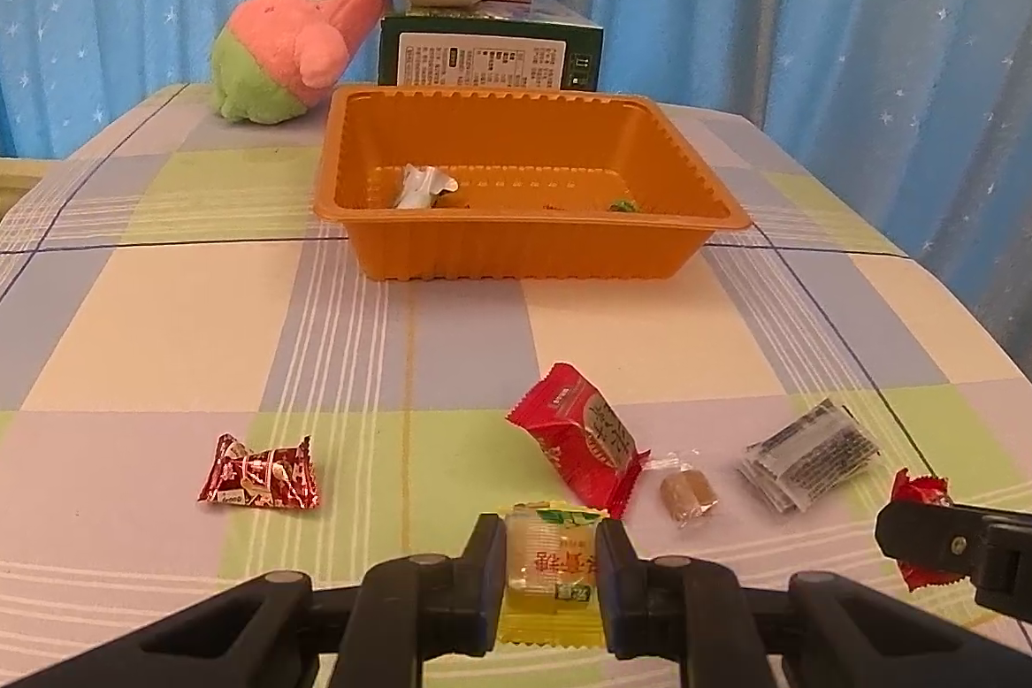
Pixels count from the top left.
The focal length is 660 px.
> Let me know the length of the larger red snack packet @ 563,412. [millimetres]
~65 mm.
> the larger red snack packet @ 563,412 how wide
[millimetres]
~35 mm.
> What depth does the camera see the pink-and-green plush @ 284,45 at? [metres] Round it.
~0.54 m.
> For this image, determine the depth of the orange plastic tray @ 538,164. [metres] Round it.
~0.55 m.
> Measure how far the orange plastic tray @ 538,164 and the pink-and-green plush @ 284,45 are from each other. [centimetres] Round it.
~28 cm.
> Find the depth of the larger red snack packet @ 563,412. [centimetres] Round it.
~28 cm.
